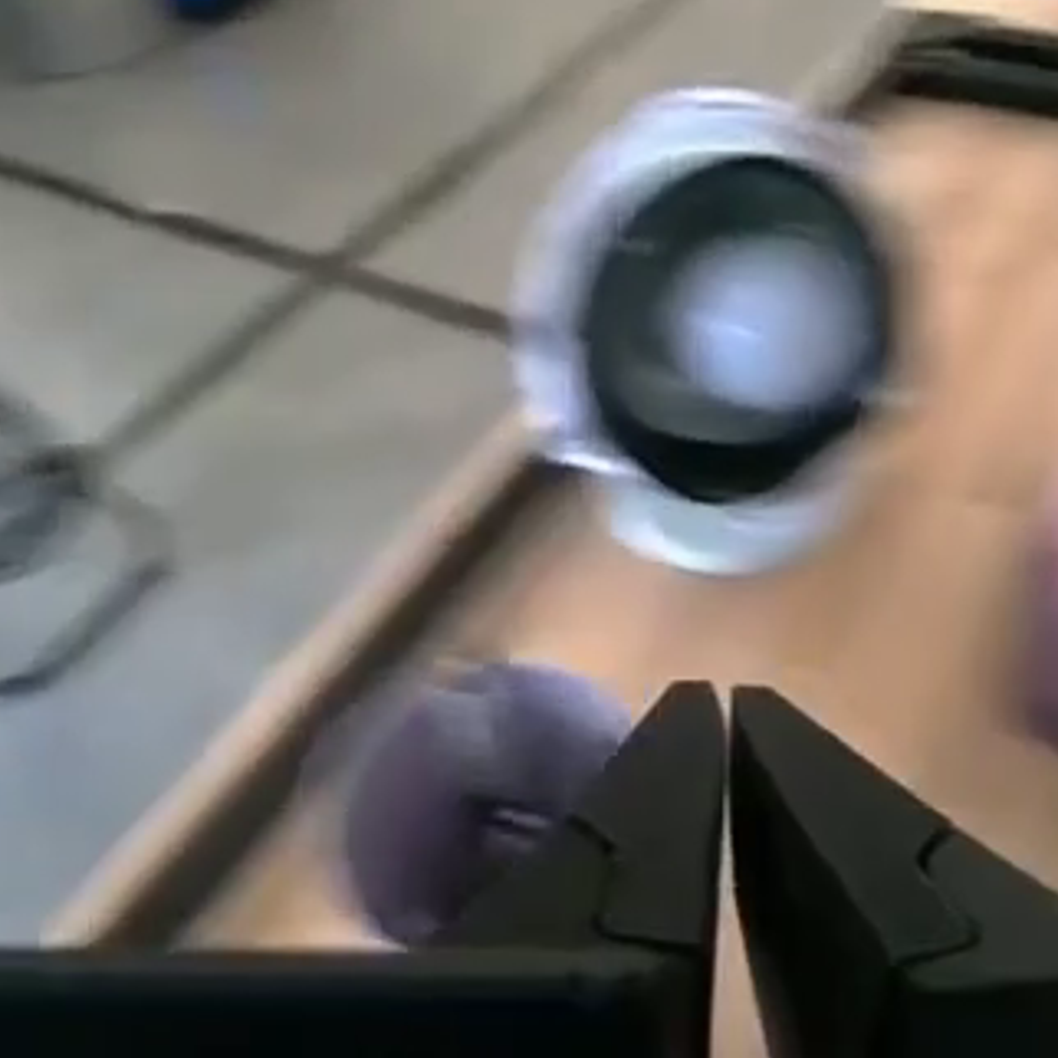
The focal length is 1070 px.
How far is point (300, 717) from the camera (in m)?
0.40
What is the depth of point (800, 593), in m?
0.43
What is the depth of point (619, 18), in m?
2.90
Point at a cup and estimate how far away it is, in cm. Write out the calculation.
Location: (471, 790)
Endpoints: (353, 890), (569, 674)
Size in pixels = sqrt((569 - 353)**2 + (890 - 674)**2) = 305 px
Actual size ~ 7.0 cm
Distance from the camera = focal length * actual size / size in pixels = 1070 * 7.0 / 305 = 24.6 cm
